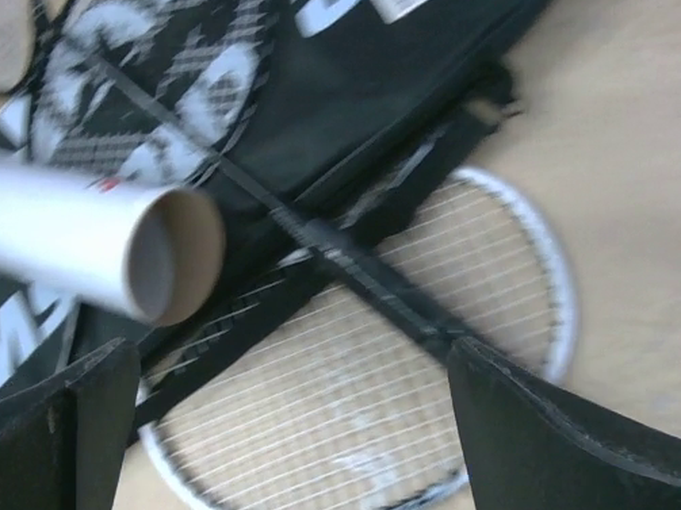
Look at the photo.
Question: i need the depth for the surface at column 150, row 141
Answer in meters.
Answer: 0.370 m

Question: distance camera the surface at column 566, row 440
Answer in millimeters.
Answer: 86 mm

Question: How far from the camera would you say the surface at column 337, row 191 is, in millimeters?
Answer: 312 mm

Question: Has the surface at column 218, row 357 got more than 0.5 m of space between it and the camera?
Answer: Nope

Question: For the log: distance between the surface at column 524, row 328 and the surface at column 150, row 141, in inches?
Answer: 9.8 in

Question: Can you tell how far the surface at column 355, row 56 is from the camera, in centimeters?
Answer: 33.0 cm

